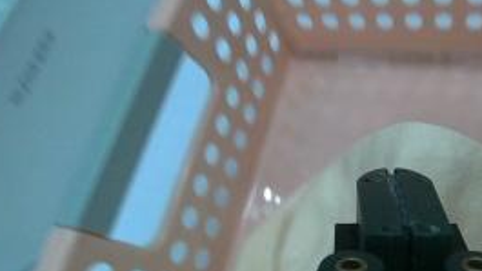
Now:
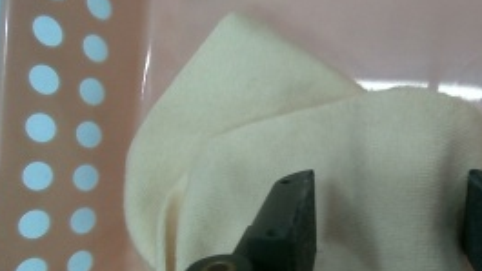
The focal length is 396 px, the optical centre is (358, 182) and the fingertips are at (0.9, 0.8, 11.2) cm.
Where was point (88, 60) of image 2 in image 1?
[226, 176]
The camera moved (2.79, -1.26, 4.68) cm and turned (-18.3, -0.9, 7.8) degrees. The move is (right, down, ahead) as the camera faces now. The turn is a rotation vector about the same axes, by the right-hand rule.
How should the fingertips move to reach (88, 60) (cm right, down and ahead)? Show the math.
Same point in image 1: (226, 176)
Lens distortion: small
Corrected for the turn = (226, 176) rotated by (18.3, 0.9, -7.8) degrees = (218, 64)
Shift in x = 218 − 88 = 130 px
Pixels from centre = 218 − 358 = -140 px
Depth = (focal length × move right − pixels from centre × move ahead) ÷ shift = (396 × 2.79 − (-140) × 4.68) ÷ 130 = (1104.84 − (-655.2)) ÷ 130 = 1760.04 ÷ 130 = 13.5 cm
Right of the camera = (x − centre x) × depth ÷ focal length = (88 − 358) × 13.5 ÷ 396 = -9.2 cm
Down from the camera = (y − centre y) × depth ÷ focal length = (60 − 182) × 13.5 ÷ 396 = -4.2 cm
Offset = (right, down, depth) − fingertips = (-9.2, -4.2, 13.5) − (0.9, 0.8, 11.2) = (-10.1, -5.0, 2.3) cm
Is that point where the fingertips would close? no
